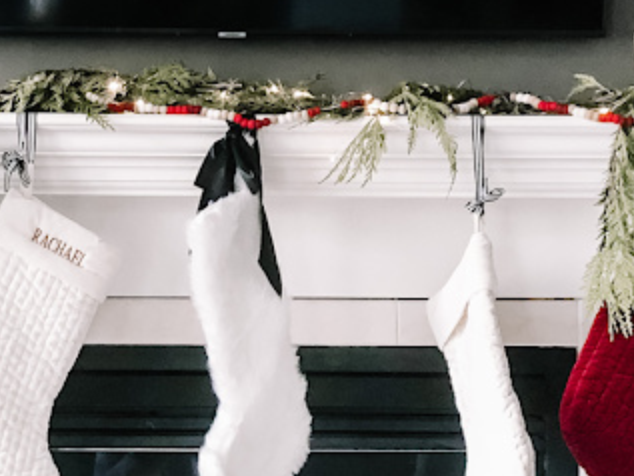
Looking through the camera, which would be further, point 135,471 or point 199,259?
point 135,471

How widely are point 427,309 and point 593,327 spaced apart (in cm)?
23

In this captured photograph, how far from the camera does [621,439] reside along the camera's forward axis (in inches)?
66.5

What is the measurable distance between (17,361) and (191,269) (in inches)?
10.4

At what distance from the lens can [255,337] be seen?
5.35 ft

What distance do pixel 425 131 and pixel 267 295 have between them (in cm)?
31

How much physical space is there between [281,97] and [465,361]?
0.44 meters

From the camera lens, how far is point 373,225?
5.98ft

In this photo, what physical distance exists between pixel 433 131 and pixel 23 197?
555mm

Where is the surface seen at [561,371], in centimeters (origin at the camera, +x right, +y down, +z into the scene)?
(36, 20, 188)

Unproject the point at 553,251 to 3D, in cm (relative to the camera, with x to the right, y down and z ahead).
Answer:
(34, 2, 185)

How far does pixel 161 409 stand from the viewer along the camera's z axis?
182 cm

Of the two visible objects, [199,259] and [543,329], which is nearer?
[199,259]

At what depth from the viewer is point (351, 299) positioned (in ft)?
6.00

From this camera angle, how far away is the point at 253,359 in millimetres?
1624

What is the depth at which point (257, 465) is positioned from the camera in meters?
1.63

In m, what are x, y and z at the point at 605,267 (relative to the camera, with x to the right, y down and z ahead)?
(0.37, 0.04, 1.65)

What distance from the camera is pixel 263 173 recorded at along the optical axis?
170 cm

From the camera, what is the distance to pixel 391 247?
6.00 ft

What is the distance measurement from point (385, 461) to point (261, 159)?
0.53 m
